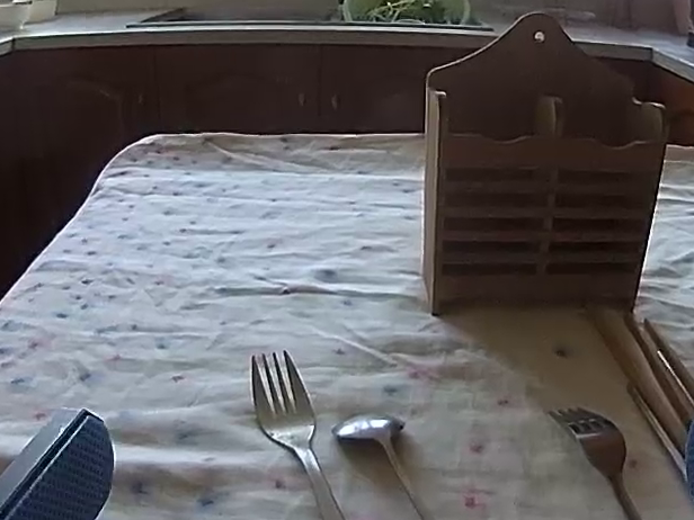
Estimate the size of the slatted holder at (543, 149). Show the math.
Physical span ~ 19.1 cm
Edge pixels: (544, 15), (544, 303)
Span in the image = 303 - 15 = 288 px
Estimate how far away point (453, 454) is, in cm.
31.3
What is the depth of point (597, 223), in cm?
42.8
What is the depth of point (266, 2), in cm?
187.3
